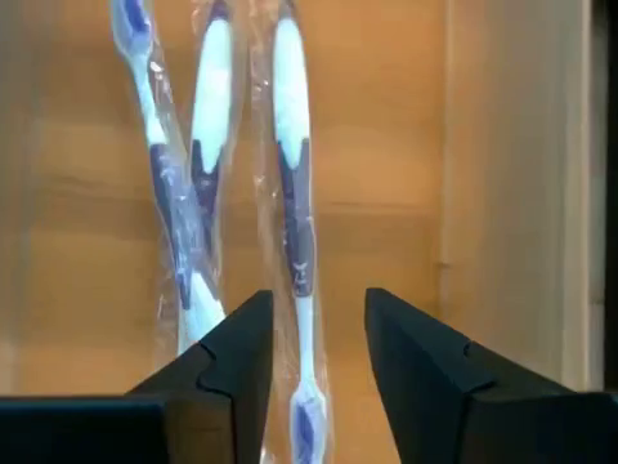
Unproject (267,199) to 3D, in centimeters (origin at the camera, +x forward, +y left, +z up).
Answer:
(16.9, 1.7, 1.3)

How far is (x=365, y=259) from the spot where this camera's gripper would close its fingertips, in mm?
68

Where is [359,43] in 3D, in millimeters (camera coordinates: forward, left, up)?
(180, -22, 81)

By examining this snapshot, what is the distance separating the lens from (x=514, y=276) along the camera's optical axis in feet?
0.488

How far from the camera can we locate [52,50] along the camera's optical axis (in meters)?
0.159

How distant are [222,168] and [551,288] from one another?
0.122m

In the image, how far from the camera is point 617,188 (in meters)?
0.192

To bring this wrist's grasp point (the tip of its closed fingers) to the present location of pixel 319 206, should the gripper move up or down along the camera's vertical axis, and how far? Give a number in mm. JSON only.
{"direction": "up", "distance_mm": 29}

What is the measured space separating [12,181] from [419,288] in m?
0.167

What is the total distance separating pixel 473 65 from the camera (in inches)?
7.05

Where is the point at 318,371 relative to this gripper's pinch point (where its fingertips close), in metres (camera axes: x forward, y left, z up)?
(0.058, 0.001, -0.037)

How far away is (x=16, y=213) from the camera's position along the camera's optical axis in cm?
15.3

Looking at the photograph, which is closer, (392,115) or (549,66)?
(549,66)

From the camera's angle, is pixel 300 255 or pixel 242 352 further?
pixel 300 255

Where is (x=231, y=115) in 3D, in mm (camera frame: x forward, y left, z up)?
(167, 32, 47)

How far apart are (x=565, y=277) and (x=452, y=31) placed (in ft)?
0.390

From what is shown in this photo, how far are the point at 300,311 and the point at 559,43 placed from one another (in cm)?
12.6

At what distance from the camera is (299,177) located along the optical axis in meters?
0.168

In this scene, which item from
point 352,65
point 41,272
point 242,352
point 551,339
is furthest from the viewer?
point 352,65

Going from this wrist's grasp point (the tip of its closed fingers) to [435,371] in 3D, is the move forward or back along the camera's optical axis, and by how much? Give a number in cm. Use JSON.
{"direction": "back", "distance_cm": 4.2}

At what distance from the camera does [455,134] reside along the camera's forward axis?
0.602 ft

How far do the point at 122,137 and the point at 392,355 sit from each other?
13.4cm

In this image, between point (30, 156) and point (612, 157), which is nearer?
point (30, 156)

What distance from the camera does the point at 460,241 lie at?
180mm

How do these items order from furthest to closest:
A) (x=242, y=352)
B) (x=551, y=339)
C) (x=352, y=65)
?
1. (x=352, y=65)
2. (x=551, y=339)
3. (x=242, y=352)

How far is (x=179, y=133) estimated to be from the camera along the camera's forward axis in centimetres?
16.4

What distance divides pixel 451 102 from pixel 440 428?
5.99 inches
